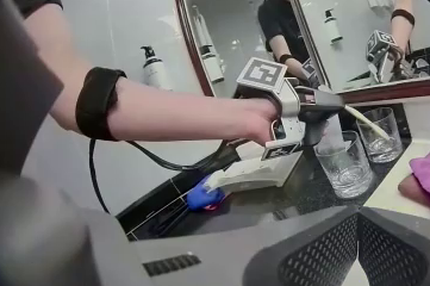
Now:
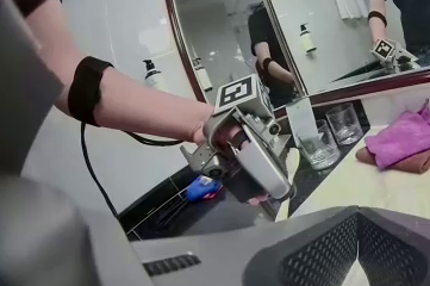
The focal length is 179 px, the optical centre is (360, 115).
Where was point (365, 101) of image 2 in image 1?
[407, 106]
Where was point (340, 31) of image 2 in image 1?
[368, 20]
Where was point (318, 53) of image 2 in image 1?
[344, 42]
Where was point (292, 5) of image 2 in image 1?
out of view
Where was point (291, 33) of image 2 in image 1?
[314, 21]
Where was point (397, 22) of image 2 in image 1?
[428, 18]
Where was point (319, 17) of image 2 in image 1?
[346, 4]
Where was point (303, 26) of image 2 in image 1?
[328, 12]
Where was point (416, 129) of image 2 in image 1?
out of view
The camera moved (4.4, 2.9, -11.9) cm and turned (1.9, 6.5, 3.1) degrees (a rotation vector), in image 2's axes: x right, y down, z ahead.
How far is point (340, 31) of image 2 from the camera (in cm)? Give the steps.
In image 1: (368, 20)
Lens distortion: too large to triangulate
Depth ≈ 129.5 cm
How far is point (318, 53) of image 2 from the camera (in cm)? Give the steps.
In image 1: (344, 42)
Lens distortion: small
Corrected for the turn = (344, 42) rotated by (-1.9, -6.5, -3.1) degrees = (320, 49)
Parallax in y = 49 − 53 = -4 px, too small to triangulate
Depth ≈ 109.9 cm
